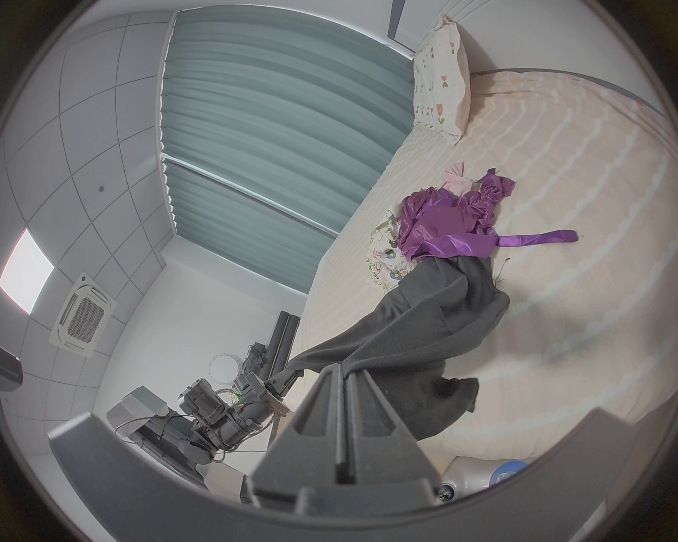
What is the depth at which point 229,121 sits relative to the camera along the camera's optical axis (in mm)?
1264

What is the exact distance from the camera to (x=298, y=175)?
5.469 feet

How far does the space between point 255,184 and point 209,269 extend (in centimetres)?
182.7

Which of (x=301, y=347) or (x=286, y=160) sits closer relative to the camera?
(x=301, y=347)

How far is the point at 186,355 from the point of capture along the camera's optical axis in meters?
2.17

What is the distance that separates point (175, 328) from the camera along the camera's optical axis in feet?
7.36

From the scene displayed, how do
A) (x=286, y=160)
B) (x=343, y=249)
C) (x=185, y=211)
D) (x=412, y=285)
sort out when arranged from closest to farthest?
(x=412, y=285) < (x=343, y=249) < (x=286, y=160) < (x=185, y=211)

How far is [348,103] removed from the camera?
1119 millimetres

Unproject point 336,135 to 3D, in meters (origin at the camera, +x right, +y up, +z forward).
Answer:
(-0.015, 1.153, 1.331)

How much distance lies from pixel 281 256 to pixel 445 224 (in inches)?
100.94

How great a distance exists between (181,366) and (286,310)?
77.43 inches

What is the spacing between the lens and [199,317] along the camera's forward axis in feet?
8.18

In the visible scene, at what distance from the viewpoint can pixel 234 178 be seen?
1.75 metres

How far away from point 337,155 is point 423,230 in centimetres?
146.3

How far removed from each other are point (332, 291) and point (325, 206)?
3.722 ft

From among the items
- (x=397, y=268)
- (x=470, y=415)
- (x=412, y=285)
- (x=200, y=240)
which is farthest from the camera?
(x=200, y=240)

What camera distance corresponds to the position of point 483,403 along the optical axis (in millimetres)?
181

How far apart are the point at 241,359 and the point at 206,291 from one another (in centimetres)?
127.1

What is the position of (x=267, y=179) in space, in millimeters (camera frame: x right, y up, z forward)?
(-750, 969, 1737)

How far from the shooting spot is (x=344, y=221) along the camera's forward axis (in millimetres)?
2015

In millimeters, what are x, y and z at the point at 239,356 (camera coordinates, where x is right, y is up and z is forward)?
(-1569, -1359, 2540)

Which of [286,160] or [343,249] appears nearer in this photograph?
[343,249]

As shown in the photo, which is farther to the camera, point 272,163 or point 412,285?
point 272,163
